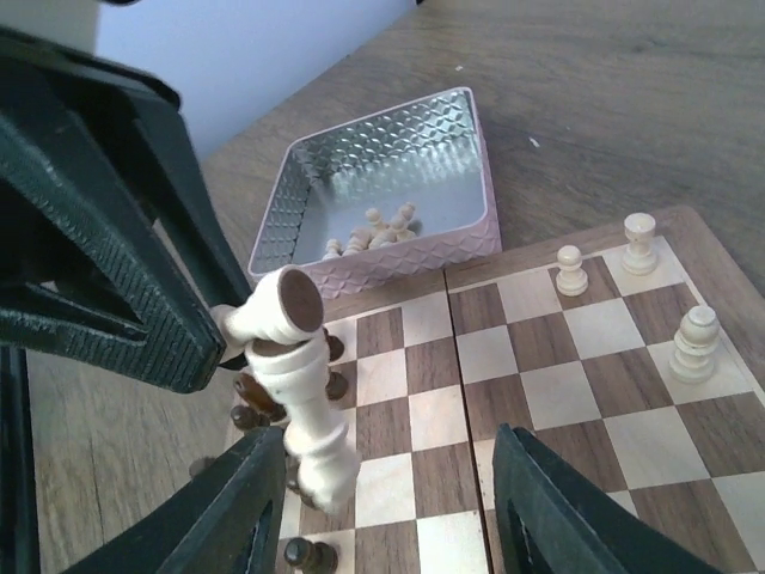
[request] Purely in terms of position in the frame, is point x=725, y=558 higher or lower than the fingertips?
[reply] lower
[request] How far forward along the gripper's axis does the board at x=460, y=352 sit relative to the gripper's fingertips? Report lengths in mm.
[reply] 143
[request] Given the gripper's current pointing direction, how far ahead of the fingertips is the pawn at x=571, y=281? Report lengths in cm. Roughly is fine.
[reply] 15
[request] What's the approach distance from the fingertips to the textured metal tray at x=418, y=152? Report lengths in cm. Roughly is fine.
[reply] 37
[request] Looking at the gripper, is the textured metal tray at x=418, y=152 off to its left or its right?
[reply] right
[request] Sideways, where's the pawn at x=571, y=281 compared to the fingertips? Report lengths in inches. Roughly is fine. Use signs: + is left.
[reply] -4
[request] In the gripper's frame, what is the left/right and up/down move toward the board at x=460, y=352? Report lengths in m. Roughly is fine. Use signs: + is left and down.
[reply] (-0.04, 0.07)
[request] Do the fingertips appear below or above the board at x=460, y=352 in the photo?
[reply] below
